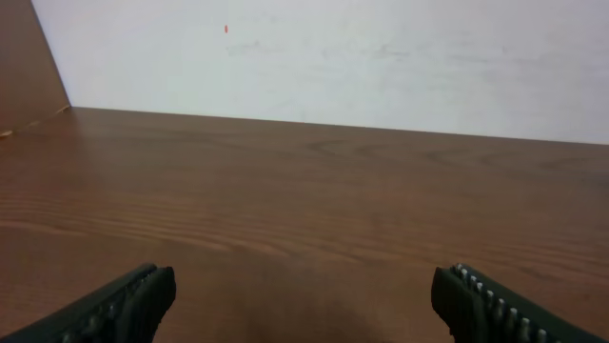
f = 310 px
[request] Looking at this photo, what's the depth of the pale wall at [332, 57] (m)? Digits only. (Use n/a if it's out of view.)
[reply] 0.552
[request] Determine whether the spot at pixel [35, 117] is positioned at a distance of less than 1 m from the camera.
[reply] yes
